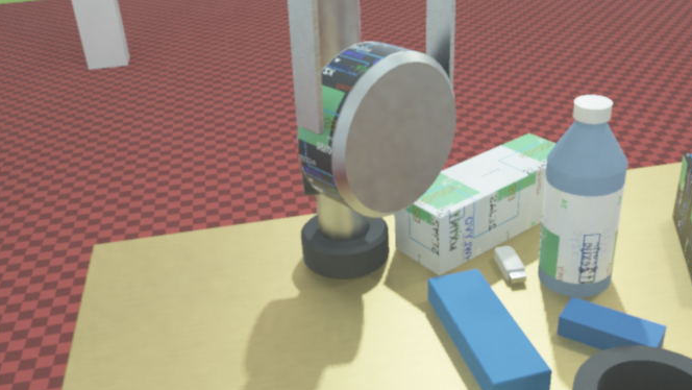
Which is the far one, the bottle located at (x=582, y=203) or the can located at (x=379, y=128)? The bottle.
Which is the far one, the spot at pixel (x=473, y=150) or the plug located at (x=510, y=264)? The spot at pixel (x=473, y=150).
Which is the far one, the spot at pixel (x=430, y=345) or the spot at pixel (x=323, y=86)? The spot at pixel (x=430, y=345).
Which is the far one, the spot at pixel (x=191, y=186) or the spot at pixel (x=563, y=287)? The spot at pixel (x=191, y=186).
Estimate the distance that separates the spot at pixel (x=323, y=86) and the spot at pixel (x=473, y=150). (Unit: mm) 2191 millimetres.
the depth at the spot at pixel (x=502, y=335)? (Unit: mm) 605 millimetres.
